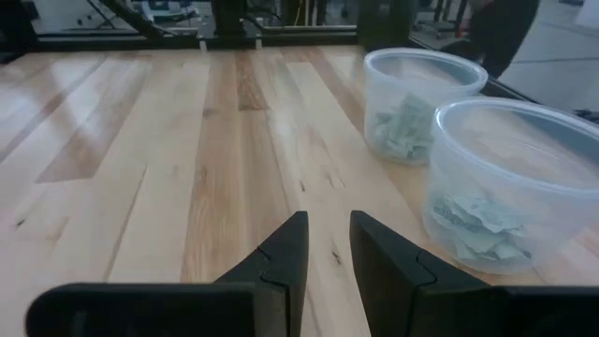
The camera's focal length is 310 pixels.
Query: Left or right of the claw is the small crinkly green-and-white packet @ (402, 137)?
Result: right
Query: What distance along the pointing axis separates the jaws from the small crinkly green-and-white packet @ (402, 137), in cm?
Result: 18.4 centimetres
